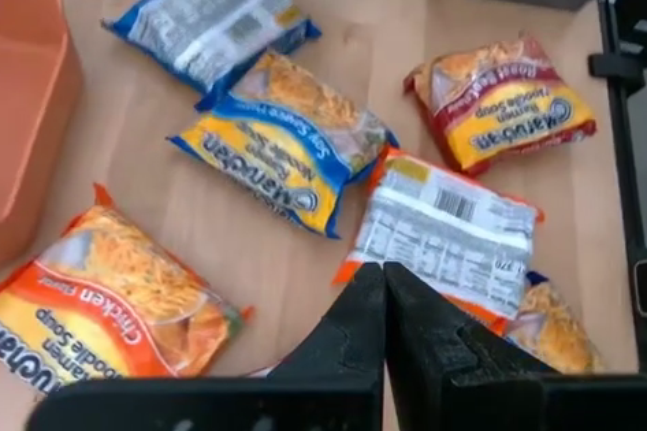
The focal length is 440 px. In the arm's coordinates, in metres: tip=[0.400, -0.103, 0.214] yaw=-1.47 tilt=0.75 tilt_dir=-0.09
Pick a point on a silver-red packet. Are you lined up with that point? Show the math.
Silver-red packet: at (446, 227)
Where the gripper would land, going straight down: (310, 345)
Error right in the image: about 0.091 m
Error up in the image: about 0.078 m
Image right, in the arm's axes = (cos(yaw), sin(yaw)) = (cos(-1.47), sin(-1.47)) = (0.101, -0.995)
Image up, in the arm's axes = (-sin(yaw), cos(yaw)) = (0.995, 0.101)
Move = error right * image right + error up * image up = 0.091 * (0.101, -0.995) + 0.078 * (0.995, 0.101) = (0.087, -0.083) m
Goal = tip + move = (0.400, -0.103) + (0.087, -0.083) = (0.487, -0.186) m
Distance to move = sqrt(0.087^2 + (-0.083)^2) = 0.120 m
Lined up (within 0.02 m)? 0.120 >= 0.02, so no
